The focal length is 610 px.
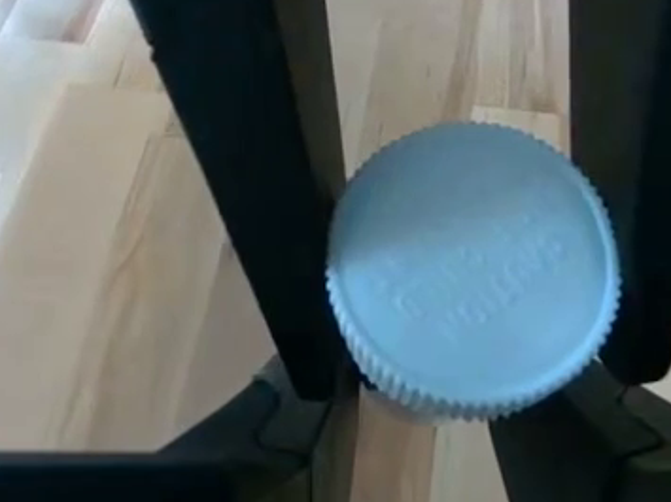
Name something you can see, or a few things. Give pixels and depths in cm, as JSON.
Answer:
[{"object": "white-capped bottle", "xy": [471, 268], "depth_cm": 6.6}]

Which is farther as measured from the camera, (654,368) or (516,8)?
(516,8)

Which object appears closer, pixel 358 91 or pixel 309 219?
pixel 309 219

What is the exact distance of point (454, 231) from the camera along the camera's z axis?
6.7 centimetres

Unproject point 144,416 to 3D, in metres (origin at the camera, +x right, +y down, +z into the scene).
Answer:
(-0.064, 0.055, 0.211)

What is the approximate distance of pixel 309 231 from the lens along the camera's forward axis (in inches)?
2.49

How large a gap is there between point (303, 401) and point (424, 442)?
136 mm

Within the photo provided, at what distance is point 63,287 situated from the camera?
234mm

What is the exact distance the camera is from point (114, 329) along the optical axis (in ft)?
0.739

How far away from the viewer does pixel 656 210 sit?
60mm

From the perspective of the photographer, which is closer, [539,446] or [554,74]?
[539,446]

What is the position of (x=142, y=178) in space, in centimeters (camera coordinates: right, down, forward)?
(-7.7, -2.9, 24.9)

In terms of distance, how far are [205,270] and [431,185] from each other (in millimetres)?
172

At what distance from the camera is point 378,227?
6.8 cm

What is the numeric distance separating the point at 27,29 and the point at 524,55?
227 mm

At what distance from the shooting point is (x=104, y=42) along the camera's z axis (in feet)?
0.920

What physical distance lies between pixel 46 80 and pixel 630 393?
27.7 centimetres

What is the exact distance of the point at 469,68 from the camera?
253 millimetres
